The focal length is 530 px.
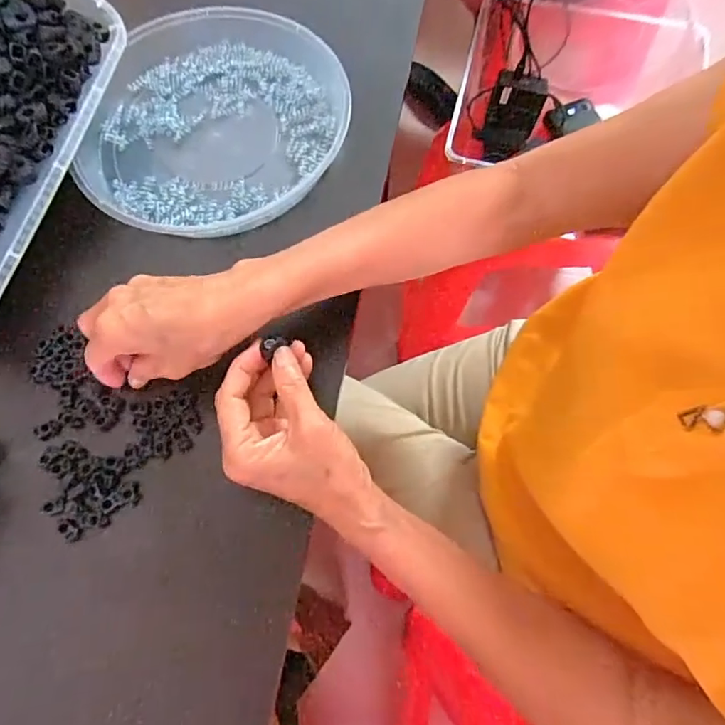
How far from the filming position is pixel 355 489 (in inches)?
12.25

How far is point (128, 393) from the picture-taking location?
0.38 m

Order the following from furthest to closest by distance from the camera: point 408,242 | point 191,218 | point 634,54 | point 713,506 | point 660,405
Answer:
1. point 634,54
2. point 191,218
3. point 408,242
4. point 660,405
5. point 713,506

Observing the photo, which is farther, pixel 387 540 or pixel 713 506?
pixel 387 540

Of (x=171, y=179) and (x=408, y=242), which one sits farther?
(x=171, y=179)

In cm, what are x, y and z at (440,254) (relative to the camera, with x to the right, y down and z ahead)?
(5.3, -7.6, 36.6)

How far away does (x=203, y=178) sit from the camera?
1.419 ft

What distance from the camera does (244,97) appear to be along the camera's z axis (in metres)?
0.46

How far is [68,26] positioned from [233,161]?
0.16 meters

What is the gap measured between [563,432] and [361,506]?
0.14m

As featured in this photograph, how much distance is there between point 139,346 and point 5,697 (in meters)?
0.27

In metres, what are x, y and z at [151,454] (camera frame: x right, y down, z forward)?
(-0.145, 0.062, 0.366)

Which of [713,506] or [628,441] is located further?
[628,441]

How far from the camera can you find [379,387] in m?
0.60

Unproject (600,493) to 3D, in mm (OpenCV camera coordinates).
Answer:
(128, 69, 301)

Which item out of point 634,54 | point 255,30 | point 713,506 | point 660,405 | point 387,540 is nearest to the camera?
point 713,506

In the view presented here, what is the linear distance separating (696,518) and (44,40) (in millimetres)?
507

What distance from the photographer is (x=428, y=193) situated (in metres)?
0.36

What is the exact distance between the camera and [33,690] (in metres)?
0.39

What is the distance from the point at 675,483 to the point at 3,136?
1.553 ft

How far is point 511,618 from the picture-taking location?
1.043ft

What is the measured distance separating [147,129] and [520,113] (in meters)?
0.53

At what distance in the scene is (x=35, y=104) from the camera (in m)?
0.37
